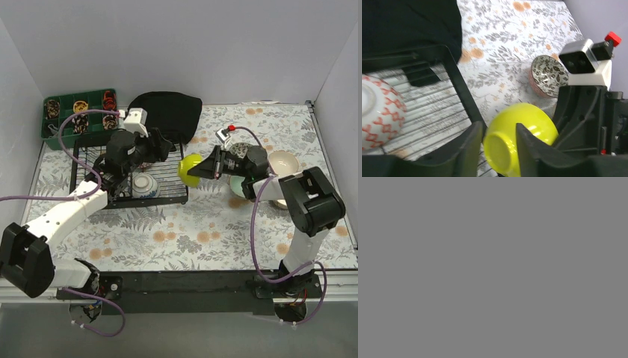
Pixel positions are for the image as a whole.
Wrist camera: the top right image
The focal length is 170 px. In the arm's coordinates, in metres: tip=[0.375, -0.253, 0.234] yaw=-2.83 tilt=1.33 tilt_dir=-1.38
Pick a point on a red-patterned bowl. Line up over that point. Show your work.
Red-patterned bowl: pixel (379, 112)
Where the gripper would land: (450, 157)
Offset right in the picture ≈ -0.115 m
Offset up in the picture ≈ 0.041 m
Picture right, in the arm's axes = (cos(yaw), sin(yaw)) = (cos(-2.83), sin(-2.83)) = (-0.952, -0.307)
Picture up, in the arm's axes = (-sin(yaw), cos(yaw)) = (0.307, -0.952)
Move = offset right × picture right + offset up × picture up = -0.115 × (-0.952, -0.307) + 0.041 × (0.307, -0.952) = (0.122, -0.004) m
New position = tip + move = (0.375, -0.253) + (0.122, -0.004) = (0.497, -0.257) m
Distance to move = √(0.122² + (-0.004)²) = 0.122 m
Lined up before the move (within 0.02 m)? 0.122 ≥ 0.02, so no
